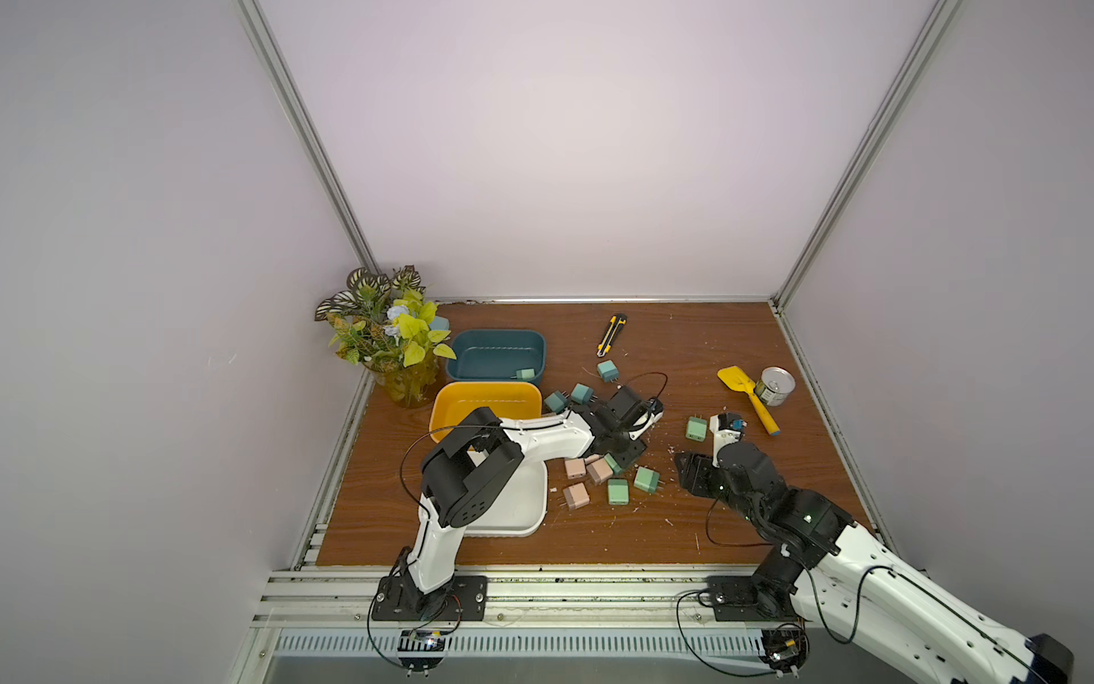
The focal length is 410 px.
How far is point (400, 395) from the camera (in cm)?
101.0
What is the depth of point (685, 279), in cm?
117.3
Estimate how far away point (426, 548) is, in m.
0.578
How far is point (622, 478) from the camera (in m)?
0.876
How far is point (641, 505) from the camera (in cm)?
85.5
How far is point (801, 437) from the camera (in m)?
0.960
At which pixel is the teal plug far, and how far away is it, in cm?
(608, 370), 104.4 cm
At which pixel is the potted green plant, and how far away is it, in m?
(384, 326), 0.870 m
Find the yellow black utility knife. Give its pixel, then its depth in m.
(617, 321), 1.159 m
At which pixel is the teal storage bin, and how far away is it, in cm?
(474, 354), 110.0 cm
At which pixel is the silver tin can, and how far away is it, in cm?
(775, 383), 97.5 cm
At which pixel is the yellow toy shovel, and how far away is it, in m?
(731, 377), 1.048 m
